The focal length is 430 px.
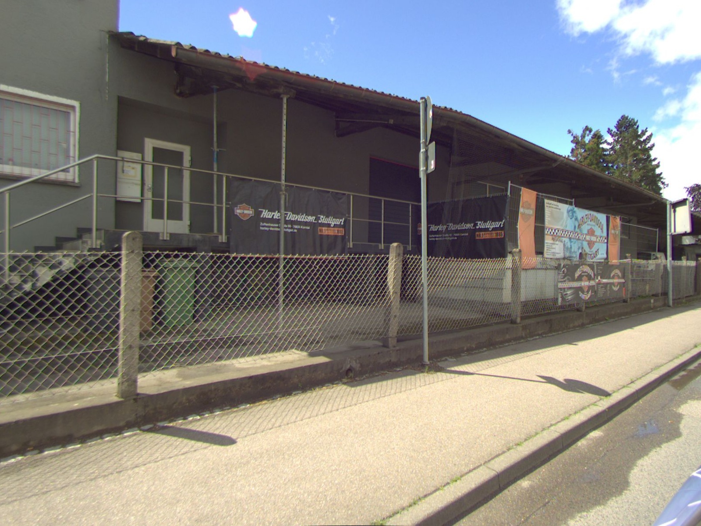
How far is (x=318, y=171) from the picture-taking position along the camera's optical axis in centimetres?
1116

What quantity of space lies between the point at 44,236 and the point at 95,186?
1163 millimetres

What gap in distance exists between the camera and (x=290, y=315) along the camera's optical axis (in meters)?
8.40

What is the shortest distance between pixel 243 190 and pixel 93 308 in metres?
3.07

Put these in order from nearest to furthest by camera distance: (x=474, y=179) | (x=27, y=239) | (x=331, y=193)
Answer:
(x=27, y=239)
(x=331, y=193)
(x=474, y=179)

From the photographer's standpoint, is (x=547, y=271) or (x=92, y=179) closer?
(x=92, y=179)

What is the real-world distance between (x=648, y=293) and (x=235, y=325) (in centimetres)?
1383

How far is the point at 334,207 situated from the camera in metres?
9.34

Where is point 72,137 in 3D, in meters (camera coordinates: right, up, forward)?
(-4.91, 2.13, 7.75)

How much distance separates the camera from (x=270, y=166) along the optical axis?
10.3 meters

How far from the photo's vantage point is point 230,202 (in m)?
7.75

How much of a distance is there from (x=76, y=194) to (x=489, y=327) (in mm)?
7383

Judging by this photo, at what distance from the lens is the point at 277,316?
27.0ft

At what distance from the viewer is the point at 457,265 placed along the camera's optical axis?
10.3m

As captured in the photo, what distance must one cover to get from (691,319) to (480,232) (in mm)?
5742

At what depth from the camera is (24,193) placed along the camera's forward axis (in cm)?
722

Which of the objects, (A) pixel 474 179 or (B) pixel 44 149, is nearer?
(B) pixel 44 149

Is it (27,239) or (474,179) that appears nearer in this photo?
(27,239)

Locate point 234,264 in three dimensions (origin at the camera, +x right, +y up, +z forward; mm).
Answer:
(-2604, -39, 9779)

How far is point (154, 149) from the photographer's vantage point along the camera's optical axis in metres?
10.5

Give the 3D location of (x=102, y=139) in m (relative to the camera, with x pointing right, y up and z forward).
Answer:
(-4.51, 2.17, 7.98)

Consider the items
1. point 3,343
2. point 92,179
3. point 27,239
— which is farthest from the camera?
point 92,179

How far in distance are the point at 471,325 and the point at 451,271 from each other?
287 cm
